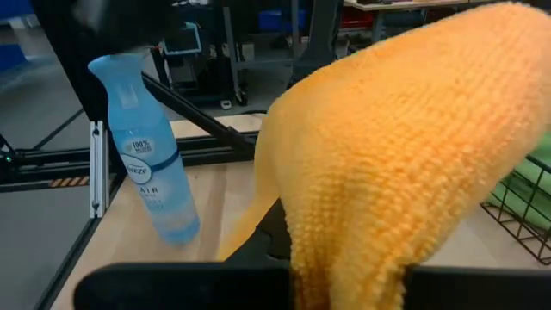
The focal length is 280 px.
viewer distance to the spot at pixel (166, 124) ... 11.6 inches
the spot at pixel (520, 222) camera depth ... 14.0 inches
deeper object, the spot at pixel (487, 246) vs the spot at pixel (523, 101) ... the spot at pixel (487, 246)
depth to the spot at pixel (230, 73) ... 101.2 inches
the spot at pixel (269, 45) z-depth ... 114.6 inches
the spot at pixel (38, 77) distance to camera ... 137.3 inches
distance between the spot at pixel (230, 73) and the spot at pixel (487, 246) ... 98.3 inches
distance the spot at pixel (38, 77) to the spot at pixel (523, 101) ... 184.8 inches
